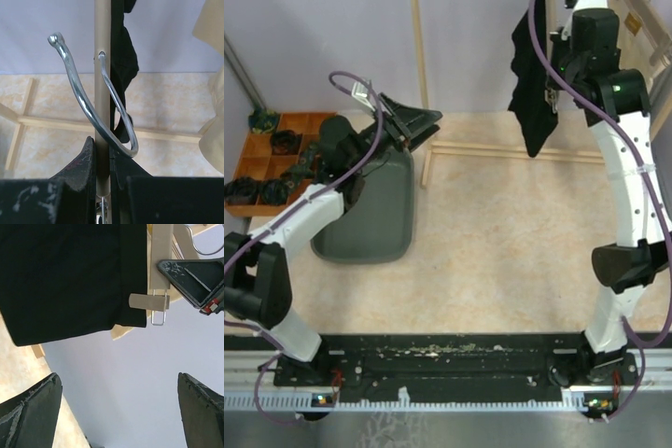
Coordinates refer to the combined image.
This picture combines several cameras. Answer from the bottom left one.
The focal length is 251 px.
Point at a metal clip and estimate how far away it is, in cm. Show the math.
Position in the image: (150, 302)
Edge pixels: (129, 301), (168, 303)
Size in the image = sqrt((168 - 129)^2 + (303 - 301)^2) = 39 px
Real size ≈ 5.6 cm
Distance = focal length * real size / size in the image = 251 * 5.6 / 39 = 36.0 cm
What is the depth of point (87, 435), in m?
0.89
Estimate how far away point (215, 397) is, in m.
0.10
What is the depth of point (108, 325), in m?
0.38
